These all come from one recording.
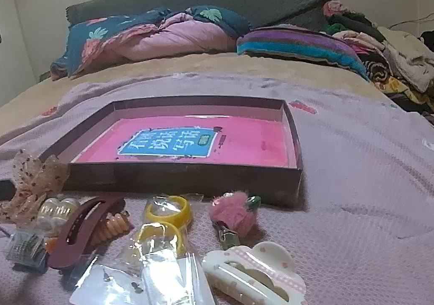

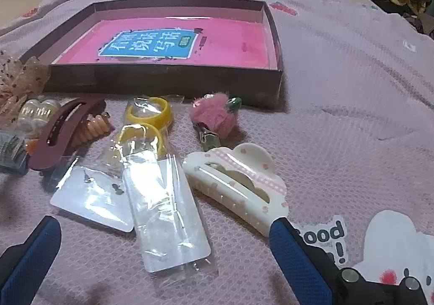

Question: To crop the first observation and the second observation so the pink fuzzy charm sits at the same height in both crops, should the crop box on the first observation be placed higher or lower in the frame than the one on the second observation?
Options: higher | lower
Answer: lower

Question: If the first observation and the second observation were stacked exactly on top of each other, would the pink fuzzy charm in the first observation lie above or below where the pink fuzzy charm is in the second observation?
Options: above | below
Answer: below

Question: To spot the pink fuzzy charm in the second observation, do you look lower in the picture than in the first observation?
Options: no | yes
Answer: no

